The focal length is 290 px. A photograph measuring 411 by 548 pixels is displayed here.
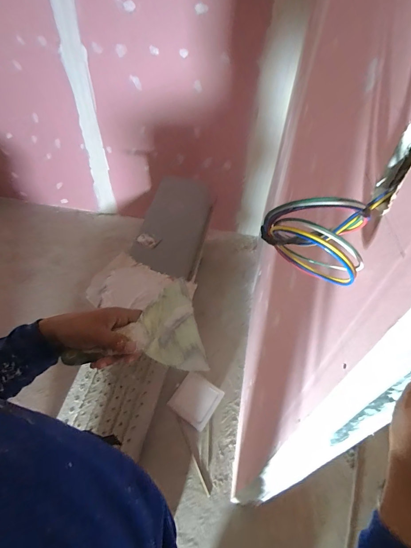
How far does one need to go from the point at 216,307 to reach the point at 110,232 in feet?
3.938

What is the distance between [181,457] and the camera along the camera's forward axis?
1349 millimetres

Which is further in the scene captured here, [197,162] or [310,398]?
[197,162]

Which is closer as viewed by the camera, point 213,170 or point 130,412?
point 130,412

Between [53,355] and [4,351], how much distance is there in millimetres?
63

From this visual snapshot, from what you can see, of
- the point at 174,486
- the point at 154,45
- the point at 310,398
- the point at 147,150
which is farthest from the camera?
the point at 147,150

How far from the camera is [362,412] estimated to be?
1.313 ft

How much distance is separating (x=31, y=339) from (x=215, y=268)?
1950 mm

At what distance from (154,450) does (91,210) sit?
6.440 ft

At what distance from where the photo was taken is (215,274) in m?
2.286

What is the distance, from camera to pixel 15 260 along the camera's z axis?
2.183 m

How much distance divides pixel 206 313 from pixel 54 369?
1004 millimetres

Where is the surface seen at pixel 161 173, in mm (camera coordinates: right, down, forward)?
(-345, -782, 2224)

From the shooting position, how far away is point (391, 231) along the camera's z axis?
0.294 m

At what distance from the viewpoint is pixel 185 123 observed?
6.676 ft

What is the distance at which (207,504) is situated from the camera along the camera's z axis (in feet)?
3.913

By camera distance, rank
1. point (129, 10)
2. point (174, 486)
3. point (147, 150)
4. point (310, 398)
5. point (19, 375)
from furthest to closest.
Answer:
point (147, 150)
point (129, 10)
point (174, 486)
point (310, 398)
point (19, 375)

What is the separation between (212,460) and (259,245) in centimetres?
148.4

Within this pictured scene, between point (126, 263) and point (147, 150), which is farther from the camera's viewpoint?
point (147, 150)

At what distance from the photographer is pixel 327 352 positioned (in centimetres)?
40.9

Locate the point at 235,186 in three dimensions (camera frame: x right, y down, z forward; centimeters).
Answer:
(24.2, -71.4, 232.6)

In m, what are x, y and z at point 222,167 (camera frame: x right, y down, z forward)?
(0.131, -0.827, 2.224)

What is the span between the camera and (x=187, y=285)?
4.671 ft
